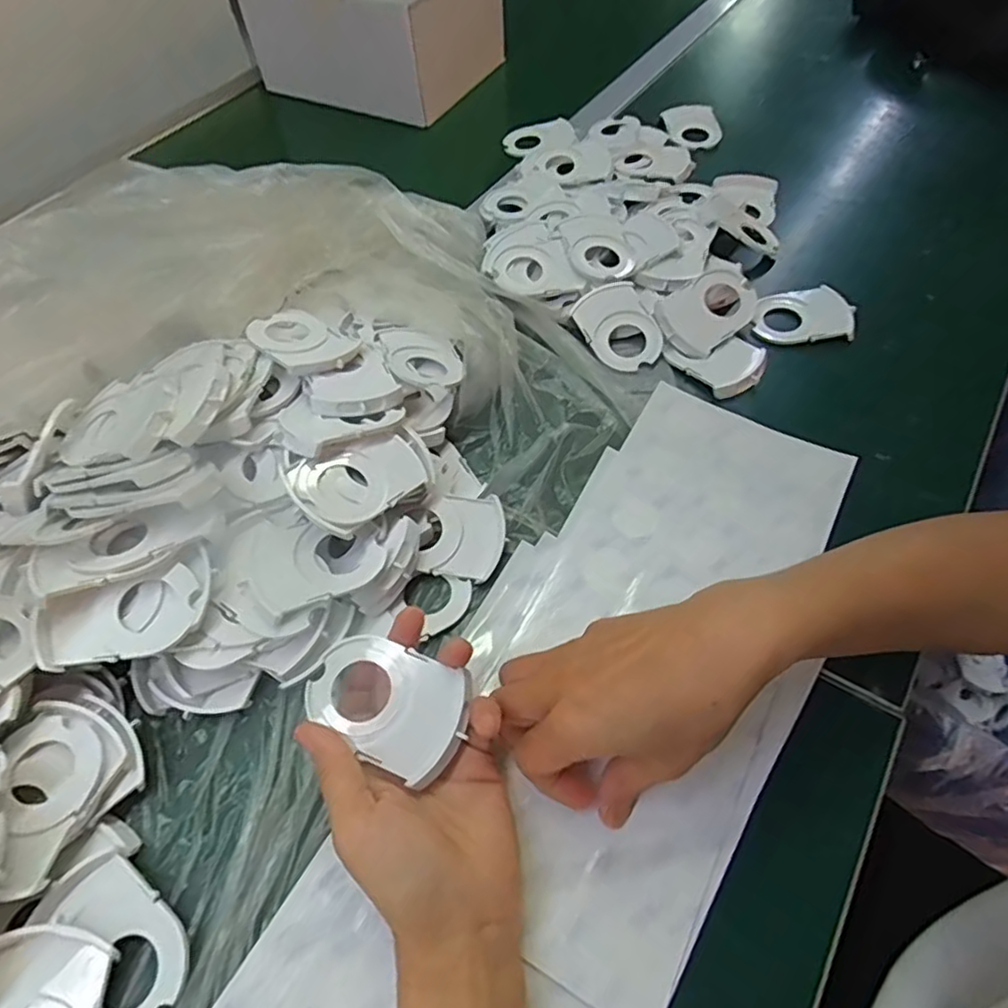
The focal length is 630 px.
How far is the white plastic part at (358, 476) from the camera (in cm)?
38.6
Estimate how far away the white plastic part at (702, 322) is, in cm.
51.1
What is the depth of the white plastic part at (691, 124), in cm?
69.3
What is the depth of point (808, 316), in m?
0.507
